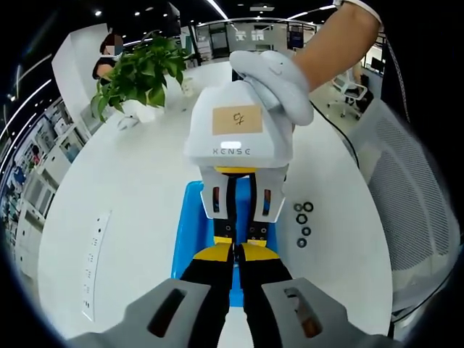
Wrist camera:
- Would a gripper starting at the left edge of the image have more or less risk of hitting the potted plant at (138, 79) than one at the right edge?
= more
- If the potted plant must leave the photo by the nearest side, which way does it travel, right or left?
= left
